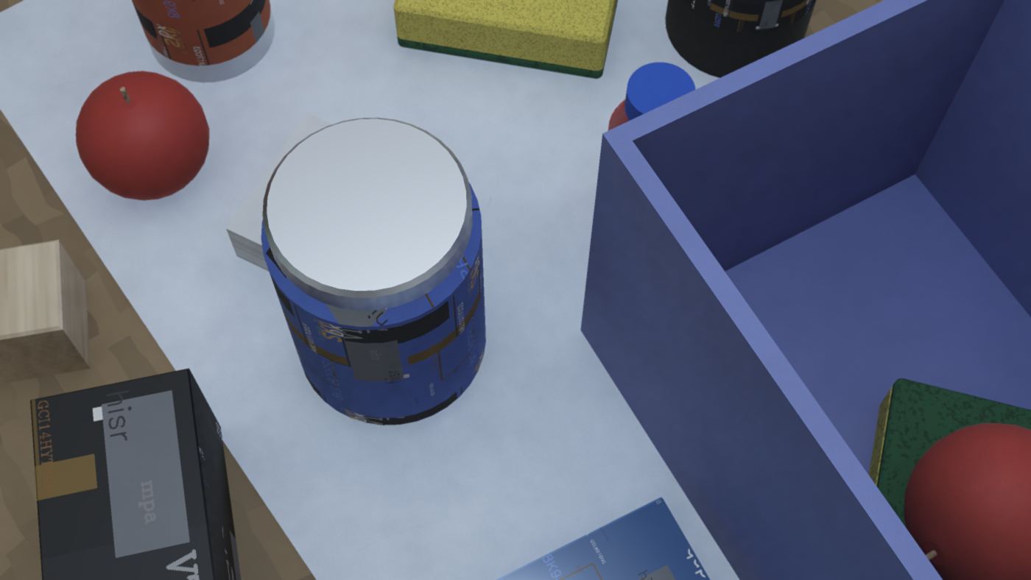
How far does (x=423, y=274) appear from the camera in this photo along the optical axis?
0.505m

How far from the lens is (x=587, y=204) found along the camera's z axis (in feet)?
2.203

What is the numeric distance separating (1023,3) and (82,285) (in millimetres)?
443

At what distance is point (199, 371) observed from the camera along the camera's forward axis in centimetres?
62.9

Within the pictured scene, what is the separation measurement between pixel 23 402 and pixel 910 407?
1.331 ft

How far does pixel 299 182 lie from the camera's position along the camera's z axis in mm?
523

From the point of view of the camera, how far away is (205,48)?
67.9 cm

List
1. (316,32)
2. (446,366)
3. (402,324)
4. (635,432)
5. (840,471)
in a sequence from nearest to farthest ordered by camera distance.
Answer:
1. (840,471)
2. (402,324)
3. (446,366)
4. (635,432)
5. (316,32)

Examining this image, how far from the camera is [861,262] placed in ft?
2.145

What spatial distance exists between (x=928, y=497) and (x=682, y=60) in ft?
0.956

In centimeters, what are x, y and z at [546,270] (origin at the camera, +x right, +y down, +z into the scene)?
(1.5, -1.0, 65.4)

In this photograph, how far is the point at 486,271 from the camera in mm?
654

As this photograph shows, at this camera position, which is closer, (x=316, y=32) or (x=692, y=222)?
(x=692, y=222)

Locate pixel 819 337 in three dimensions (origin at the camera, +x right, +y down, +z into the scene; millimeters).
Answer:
(145, 23, 635)

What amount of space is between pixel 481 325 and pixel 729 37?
20.6cm

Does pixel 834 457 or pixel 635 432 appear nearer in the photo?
pixel 834 457

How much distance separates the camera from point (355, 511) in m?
0.599
